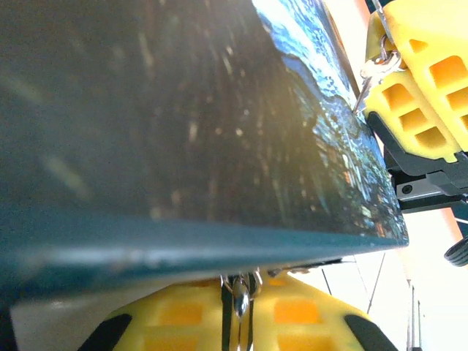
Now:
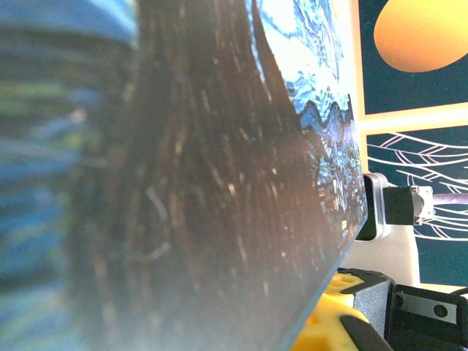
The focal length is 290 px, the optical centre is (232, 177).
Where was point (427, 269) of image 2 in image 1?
out of view
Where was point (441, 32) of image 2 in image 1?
out of view
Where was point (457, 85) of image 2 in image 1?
out of view
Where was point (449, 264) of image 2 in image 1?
out of view
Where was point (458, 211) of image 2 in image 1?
out of view
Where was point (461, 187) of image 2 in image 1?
out of view
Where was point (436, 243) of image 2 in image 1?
out of view
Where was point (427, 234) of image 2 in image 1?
out of view
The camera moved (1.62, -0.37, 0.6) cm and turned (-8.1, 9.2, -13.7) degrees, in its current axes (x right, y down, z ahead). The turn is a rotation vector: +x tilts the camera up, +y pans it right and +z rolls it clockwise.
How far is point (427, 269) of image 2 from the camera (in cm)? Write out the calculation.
In image 1: out of view, so can't triangulate
Depth by eye ~ 57.1 cm
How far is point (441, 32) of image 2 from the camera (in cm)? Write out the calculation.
In image 1: out of view, so can't triangulate
Depth by eye ~ 53.4 cm
